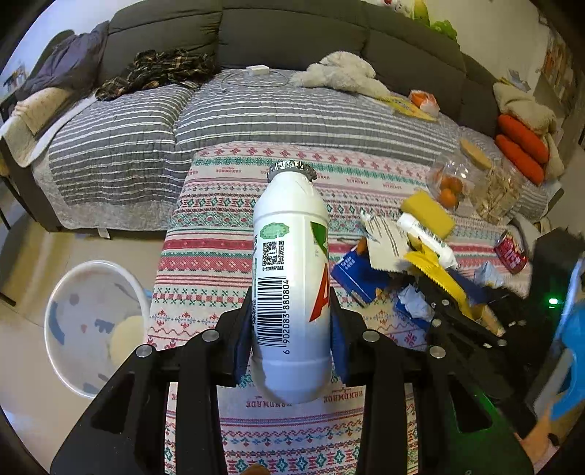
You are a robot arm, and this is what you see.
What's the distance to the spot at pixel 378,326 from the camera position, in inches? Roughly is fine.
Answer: 9
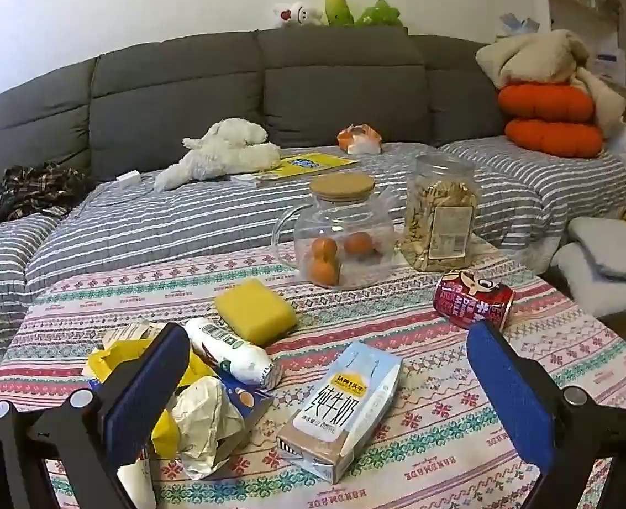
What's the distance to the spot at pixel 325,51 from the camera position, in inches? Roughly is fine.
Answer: 40
